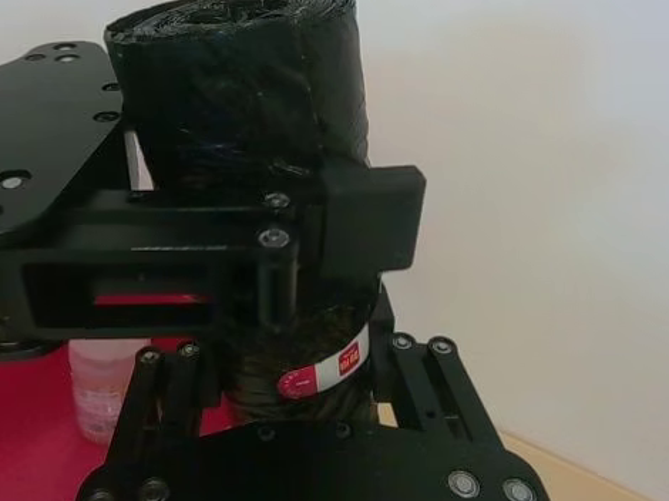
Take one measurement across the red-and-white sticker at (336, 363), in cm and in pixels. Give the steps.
Actual size ≈ 2.5 cm
Edges: (282, 396), (368, 344)
Size in the image = √((368 − 282)² + (396 − 344)²) = 100 px
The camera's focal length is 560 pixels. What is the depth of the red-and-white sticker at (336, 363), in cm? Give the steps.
Depth = focal length × actual size ÷ size in the image = 560 × 2.5 ÷ 100 = 14.0 cm
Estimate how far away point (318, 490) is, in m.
0.098
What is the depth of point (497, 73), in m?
0.264
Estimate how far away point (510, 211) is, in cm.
28.4
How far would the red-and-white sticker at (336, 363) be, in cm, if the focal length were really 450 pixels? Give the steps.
Depth = focal length × actual size ÷ size in the image = 450 × 2.5 ÷ 100 = 11.2 cm
